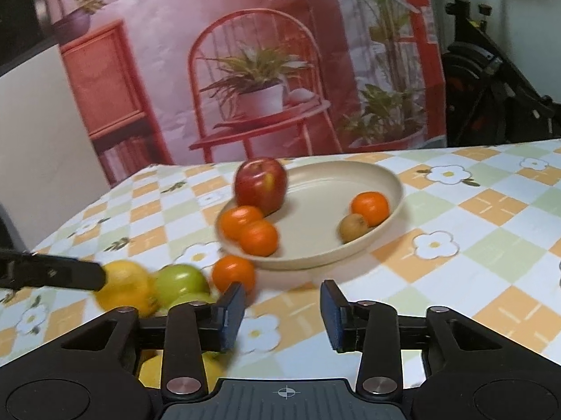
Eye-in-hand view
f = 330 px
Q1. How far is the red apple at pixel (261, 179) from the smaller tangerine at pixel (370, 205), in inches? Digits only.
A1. 4.7

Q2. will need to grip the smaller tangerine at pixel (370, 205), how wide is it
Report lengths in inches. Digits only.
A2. 1.4

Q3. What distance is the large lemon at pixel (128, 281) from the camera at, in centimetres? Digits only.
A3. 25.1

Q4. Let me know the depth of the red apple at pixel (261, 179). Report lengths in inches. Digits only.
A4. 13.8

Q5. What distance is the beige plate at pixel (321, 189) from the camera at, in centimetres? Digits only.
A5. 39.7

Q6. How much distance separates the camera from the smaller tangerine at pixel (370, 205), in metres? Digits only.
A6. 0.294

